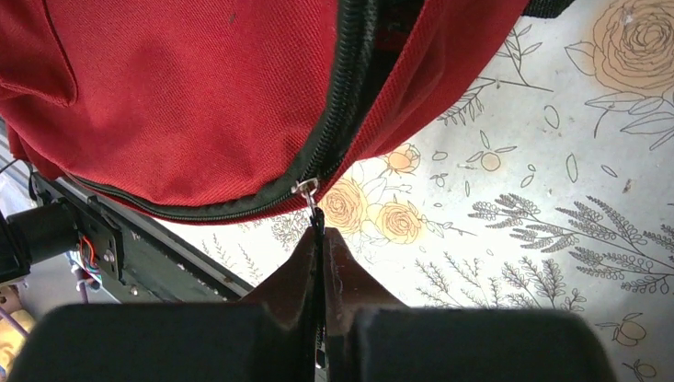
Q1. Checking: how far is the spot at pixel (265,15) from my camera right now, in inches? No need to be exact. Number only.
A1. 5

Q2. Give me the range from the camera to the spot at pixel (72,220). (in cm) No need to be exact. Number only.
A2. 47

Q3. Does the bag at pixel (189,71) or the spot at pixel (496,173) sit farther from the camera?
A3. spot at pixel (496,173)

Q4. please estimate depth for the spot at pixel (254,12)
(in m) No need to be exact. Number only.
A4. 0.13

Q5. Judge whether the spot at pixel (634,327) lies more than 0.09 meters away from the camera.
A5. Yes

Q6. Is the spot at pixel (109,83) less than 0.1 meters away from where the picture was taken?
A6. No

